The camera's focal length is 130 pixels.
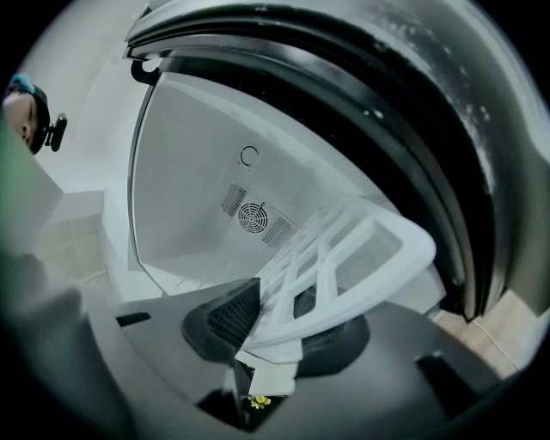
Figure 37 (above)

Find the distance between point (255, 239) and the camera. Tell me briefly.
34.4 centimeters.

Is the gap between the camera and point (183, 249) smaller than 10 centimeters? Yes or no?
No

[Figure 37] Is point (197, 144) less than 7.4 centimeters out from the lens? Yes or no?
No

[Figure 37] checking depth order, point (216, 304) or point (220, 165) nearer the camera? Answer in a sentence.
Point (216, 304) is nearer.

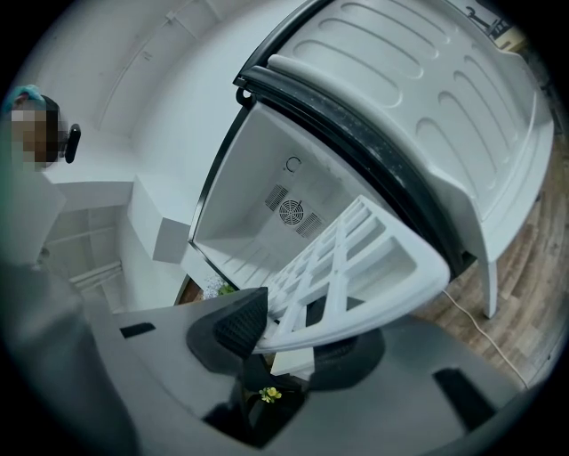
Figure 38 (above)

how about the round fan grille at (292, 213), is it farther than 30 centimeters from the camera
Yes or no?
Yes

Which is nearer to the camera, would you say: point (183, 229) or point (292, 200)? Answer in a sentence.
Point (292, 200) is in front.

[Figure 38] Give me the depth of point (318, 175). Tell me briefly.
36.6 centimeters from the camera.

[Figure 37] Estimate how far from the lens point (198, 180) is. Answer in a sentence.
I'd say 24.3 centimeters.

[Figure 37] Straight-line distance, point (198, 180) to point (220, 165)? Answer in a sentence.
It comes to 6.0 centimeters.

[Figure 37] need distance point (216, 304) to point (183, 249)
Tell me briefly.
roughly 33.0 centimeters

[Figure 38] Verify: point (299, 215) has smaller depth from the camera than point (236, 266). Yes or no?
No

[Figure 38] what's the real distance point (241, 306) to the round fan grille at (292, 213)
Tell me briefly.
About 36.8 centimeters.

